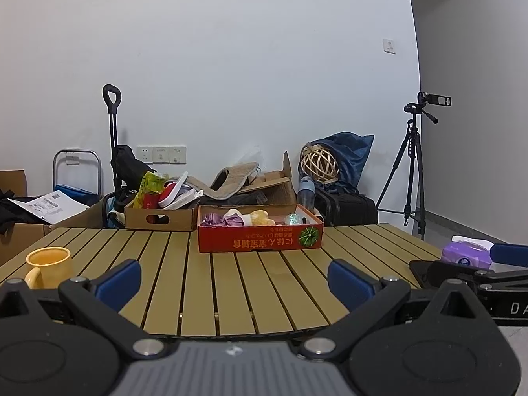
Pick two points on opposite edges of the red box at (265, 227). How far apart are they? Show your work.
Physical size ≈ 32.5 cm
Edge pixels: (197, 229), (323, 227)
Apparent size = √((323 - 197)² + (229 - 227)²) = 126 px
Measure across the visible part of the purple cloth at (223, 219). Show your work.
Physical size ≈ 10.8 cm
Edge pixels: (204, 219), (242, 219)
Apparent size = 242 - 204 = 38 px
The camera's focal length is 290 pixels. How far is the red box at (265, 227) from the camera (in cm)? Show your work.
Depth = focal length × physical size / apparent size = 290 × 32.5 / 126 = 74.8 cm
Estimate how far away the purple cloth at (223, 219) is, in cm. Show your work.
Depth = focal length × physical size / apparent size = 290 × 10.8 / 38 = 82.4 cm
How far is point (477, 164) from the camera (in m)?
1.871
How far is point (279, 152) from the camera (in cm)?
149.6
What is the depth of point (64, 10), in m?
1.251
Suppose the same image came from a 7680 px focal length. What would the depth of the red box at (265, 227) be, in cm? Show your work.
Depth = focal length × physical size / apparent size = 7680 × 32.5 / 126 = 1981.0 cm
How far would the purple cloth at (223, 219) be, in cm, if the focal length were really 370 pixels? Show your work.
Depth = focal length × physical size / apparent size = 370 × 10.8 / 38 = 105.2 cm
